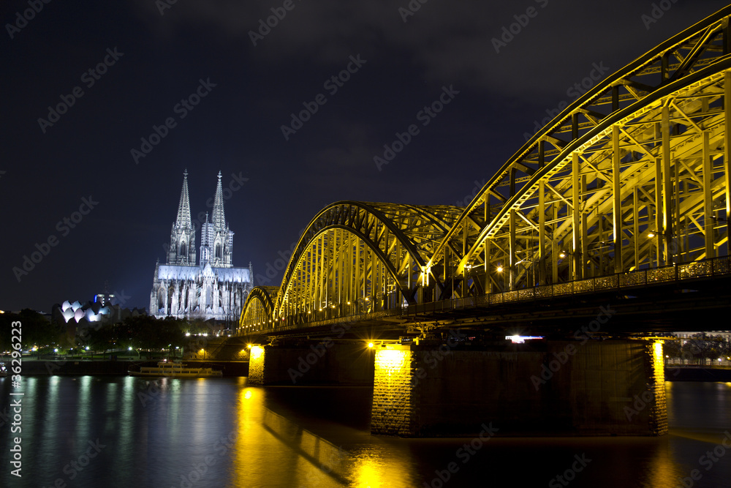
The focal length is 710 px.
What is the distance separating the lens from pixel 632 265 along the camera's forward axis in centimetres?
4456

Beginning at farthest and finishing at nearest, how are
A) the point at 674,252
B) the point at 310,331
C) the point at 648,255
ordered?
the point at 310,331, the point at 648,255, the point at 674,252

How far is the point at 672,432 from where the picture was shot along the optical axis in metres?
48.7

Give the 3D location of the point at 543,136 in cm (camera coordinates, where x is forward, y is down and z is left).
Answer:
(3812, -579, -959)

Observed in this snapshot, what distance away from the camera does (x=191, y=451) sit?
4100 centimetres

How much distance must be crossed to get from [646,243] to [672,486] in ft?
45.2

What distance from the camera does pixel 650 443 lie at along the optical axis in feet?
140

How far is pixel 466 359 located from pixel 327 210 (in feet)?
127

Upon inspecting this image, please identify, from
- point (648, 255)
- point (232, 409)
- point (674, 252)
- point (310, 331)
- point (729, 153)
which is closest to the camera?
point (729, 153)

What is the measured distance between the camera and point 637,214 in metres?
31.9

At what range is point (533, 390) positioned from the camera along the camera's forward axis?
43500 mm

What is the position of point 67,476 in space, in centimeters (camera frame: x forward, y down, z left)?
(3350, 1101, 1411)

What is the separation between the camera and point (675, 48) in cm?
2991

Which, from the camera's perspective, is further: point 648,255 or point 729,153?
point 648,255

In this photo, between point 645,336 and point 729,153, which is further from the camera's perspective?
point 645,336

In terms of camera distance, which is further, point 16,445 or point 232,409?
point 232,409

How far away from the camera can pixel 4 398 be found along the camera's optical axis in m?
69.2

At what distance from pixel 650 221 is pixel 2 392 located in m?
68.9

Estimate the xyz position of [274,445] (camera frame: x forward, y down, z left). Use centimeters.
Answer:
(4328, 1230, 557)

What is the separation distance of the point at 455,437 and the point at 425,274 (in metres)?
13.8

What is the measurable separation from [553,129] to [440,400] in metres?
17.0

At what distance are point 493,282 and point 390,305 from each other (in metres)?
17.8

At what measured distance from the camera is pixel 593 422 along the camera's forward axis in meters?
43.8
